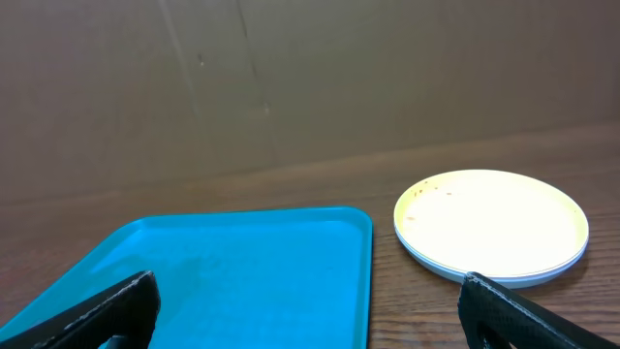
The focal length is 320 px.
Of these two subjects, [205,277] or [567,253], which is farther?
[205,277]

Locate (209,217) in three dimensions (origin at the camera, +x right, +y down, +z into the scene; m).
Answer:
(-0.154, 0.070, 0.496)

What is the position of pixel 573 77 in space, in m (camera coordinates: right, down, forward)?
(0.444, -0.161, 0.520)

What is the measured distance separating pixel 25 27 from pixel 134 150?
29.7 centimetres

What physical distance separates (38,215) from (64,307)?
1.374 feet

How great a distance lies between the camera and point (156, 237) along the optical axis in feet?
1.627

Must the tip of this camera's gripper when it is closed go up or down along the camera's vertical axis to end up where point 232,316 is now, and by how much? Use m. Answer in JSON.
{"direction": "down", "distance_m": 0.113}

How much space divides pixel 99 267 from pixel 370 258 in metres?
0.389

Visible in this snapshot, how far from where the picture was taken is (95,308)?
6.9 cm

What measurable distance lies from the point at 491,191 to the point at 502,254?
0.106 meters

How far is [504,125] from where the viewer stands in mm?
572

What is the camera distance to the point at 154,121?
2.158 ft

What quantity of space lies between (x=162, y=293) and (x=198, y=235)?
11.1 centimetres

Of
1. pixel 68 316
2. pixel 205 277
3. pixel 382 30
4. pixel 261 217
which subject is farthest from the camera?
pixel 382 30

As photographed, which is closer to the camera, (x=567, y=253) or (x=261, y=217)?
(x=567, y=253)

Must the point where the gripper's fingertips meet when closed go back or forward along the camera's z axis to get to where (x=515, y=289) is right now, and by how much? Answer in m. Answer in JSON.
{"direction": "forward", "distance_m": 0.188}

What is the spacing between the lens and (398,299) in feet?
0.993

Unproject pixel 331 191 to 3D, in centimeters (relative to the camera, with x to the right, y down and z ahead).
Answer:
(4.0, 3.0, 51.4)

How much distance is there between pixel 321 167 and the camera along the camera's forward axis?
607mm

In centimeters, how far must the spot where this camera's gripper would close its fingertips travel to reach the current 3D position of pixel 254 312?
25.7

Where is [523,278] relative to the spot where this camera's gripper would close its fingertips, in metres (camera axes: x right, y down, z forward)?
(0.187, 0.056, 0.174)

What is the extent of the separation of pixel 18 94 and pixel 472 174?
2.933 feet

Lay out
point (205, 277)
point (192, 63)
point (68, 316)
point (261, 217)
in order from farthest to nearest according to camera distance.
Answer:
point (192, 63) > point (261, 217) > point (205, 277) > point (68, 316)

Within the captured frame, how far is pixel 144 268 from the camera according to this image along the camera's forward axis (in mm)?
430

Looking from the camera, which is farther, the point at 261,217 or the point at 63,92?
the point at 63,92

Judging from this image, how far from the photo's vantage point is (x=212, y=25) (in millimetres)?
562

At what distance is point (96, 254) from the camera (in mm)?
468
